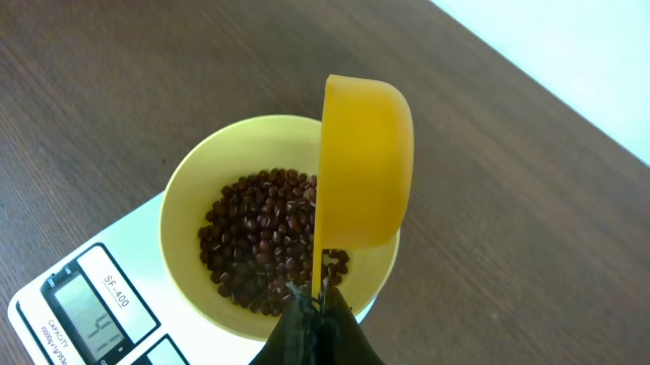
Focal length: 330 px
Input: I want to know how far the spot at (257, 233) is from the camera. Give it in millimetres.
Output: about 195 millimetres
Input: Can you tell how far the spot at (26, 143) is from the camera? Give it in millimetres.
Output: about 252 millimetres
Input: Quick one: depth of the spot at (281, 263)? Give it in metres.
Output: about 0.189 metres
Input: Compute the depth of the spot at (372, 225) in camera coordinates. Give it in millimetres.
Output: about 102 millimetres
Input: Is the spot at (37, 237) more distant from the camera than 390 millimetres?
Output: no
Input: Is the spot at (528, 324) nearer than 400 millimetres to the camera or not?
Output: yes
